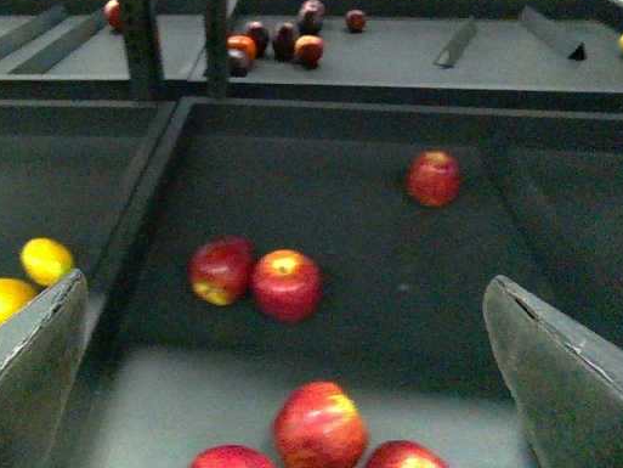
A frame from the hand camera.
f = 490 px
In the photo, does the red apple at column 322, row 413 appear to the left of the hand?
No
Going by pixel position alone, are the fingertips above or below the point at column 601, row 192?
Below
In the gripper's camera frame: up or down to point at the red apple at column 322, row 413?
down
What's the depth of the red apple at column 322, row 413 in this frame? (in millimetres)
432
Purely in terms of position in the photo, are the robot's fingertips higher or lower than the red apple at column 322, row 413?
Higher
